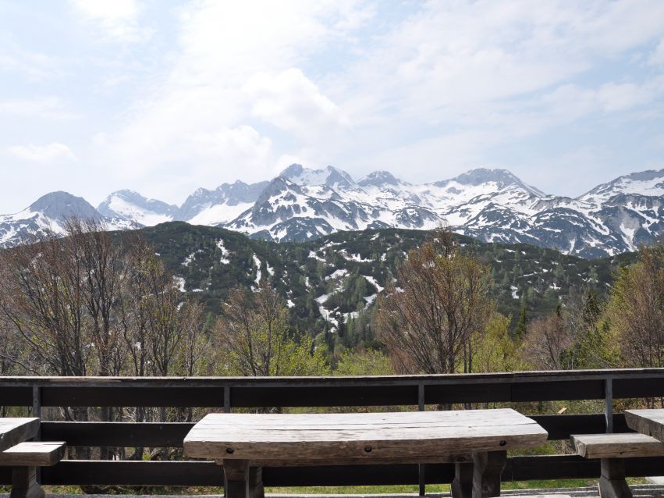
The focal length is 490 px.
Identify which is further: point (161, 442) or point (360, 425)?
point (161, 442)

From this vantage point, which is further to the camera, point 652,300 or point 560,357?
point 560,357

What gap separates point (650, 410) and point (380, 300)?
27.2 meters

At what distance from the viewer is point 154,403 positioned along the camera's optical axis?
4.48 meters

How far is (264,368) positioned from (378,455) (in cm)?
3254

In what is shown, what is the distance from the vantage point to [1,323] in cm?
2409

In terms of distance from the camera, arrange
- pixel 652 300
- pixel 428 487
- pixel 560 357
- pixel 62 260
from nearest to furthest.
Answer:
pixel 428 487
pixel 62 260
pixel 652 300
pixel 560 357

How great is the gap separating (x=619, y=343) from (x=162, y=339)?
98.2ft

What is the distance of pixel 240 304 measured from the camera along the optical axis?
35.6 m

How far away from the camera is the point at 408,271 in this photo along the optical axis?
2562cm

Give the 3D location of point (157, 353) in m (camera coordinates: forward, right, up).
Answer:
(28.82, -10.26, -6.11)

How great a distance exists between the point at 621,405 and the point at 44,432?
31.7 metres

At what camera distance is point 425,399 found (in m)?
4.52

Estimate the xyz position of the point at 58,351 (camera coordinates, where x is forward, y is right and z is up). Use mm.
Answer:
(25171, -14084, -5274)

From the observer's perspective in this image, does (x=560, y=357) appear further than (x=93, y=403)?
Yes

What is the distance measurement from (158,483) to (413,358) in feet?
77.1

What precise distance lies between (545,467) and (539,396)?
0.67m

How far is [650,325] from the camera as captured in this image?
33.5 metres

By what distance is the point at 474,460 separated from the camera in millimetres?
3742

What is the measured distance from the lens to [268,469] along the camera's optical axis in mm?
4438

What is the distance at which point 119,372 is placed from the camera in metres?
27.4

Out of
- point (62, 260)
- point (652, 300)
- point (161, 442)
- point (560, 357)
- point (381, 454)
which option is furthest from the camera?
point (560, 357)

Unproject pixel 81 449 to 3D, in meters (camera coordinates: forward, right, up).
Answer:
(22.49, -11.50, -9.22)
